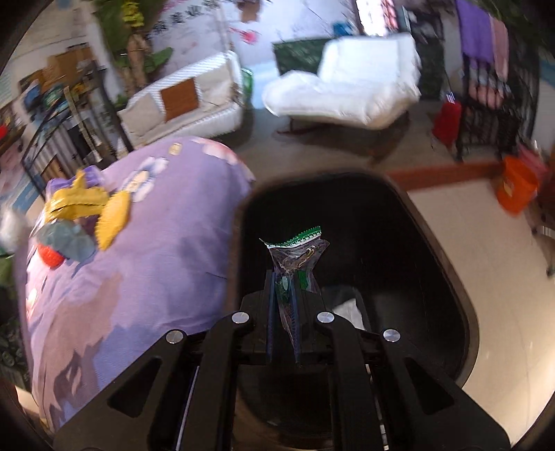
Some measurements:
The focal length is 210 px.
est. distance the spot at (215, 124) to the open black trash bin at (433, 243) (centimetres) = 134.3
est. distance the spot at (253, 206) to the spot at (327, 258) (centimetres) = 19.2
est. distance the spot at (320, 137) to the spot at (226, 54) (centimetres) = 106.5
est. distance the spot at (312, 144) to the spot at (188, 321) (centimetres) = 129.0
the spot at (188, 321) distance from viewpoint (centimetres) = 15.0
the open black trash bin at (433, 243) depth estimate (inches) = 6.6
